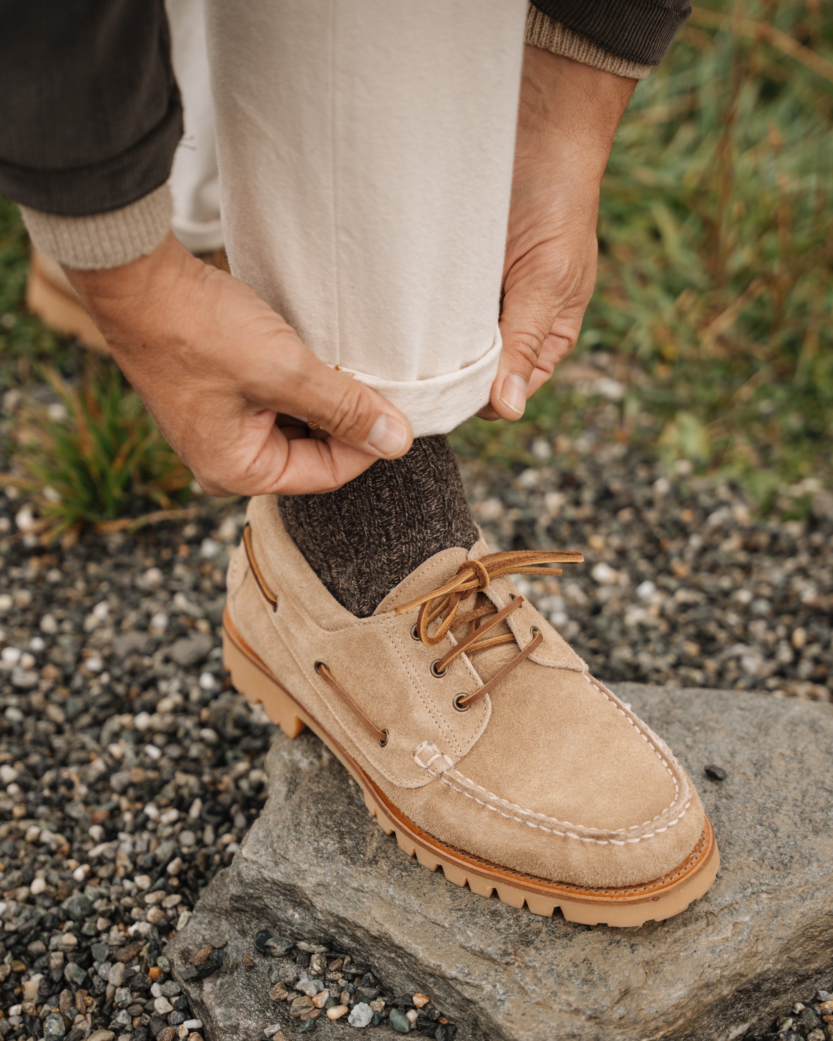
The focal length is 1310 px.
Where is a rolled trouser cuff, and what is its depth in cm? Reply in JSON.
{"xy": [442, 392], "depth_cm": 57.8}
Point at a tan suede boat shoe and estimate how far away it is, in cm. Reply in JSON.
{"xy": [473, 729], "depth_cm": 62.4}
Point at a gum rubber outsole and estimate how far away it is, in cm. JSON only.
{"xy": [469, 866], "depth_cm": 62.0}
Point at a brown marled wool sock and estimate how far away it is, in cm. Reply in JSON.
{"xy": [382, 524], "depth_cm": 64.3}
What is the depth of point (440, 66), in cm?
51.6
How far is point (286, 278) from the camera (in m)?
0.559
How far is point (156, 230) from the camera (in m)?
0.516
